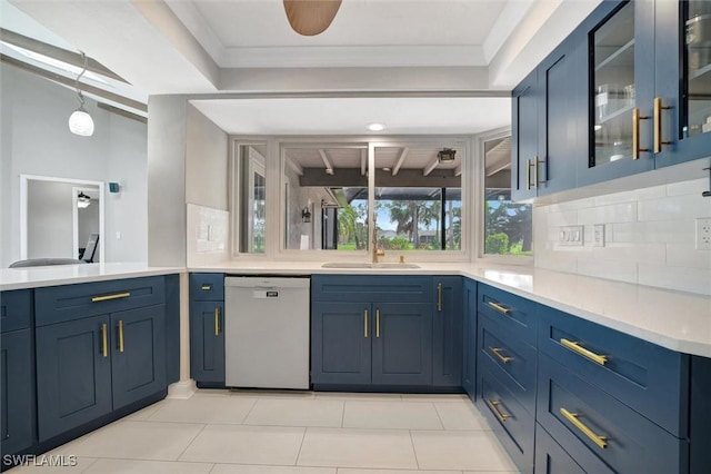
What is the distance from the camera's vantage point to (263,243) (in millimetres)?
3105

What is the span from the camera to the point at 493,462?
165 cm

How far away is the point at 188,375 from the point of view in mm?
2363

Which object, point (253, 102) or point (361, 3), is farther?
point (253, 102)

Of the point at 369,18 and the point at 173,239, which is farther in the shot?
the point at 173,239

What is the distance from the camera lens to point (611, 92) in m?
1.37

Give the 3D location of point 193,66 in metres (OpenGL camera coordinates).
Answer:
(-0.97, 1.02, -1.97)

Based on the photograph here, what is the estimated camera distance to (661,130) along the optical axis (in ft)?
3.57

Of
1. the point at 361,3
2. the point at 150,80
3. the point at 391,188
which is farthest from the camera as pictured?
the point at 391,188

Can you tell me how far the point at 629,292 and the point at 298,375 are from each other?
6.48 feet

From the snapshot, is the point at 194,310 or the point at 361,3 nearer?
the point at 361,3

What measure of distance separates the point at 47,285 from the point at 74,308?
0.19 metres

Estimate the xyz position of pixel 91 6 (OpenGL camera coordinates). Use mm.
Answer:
(-1191, 1041, -1488)

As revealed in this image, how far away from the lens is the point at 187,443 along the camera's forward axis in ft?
5.88

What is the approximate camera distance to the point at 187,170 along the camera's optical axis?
2375 mm

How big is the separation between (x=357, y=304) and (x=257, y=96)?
1.62 meters

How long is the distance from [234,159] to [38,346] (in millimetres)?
1990

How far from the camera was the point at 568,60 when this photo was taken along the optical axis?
1614mm

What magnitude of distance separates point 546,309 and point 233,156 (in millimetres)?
2800

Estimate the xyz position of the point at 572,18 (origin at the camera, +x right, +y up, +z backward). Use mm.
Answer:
(991, 996, -1504)

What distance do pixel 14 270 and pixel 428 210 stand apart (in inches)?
118

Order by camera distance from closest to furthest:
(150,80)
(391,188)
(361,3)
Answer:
(361,3)
(150,80)
(391,188)

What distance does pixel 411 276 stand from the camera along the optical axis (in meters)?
2.33
